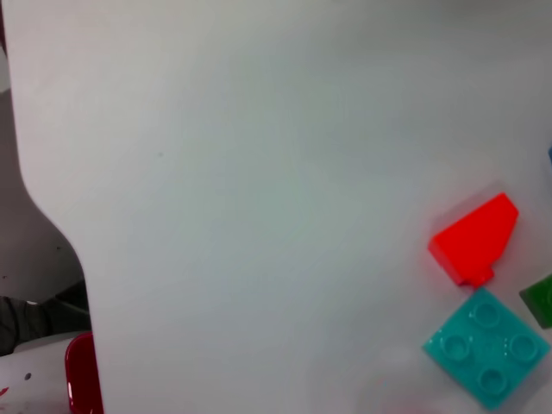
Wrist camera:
How much does the red wedge at (474, 237) measure along its longest side? I need it in centimeters. Leave out the unit.
Answer:
3.0
